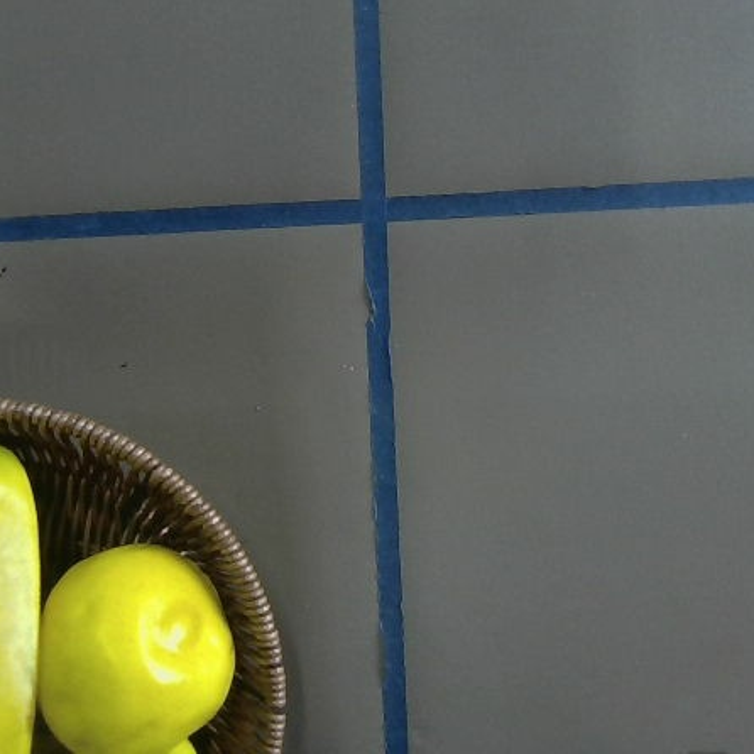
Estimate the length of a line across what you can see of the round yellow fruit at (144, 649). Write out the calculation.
Real size ≈ 6.8 cm
Opposite edges: (39, 649), (234, 649)
Apparent size = 234 - 39 = 195 px
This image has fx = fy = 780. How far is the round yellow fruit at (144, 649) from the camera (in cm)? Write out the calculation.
Distance = focal length × real size / apparent size = 780 × 6.8 / 195 = 27.2 cm
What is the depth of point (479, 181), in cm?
32.1
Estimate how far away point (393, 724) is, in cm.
34.5
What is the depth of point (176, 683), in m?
0.27
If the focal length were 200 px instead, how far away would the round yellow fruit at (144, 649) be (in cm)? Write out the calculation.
Distance = focal length × real size / apparent size = 200 × 6.8 / 195 = 7.0 cm
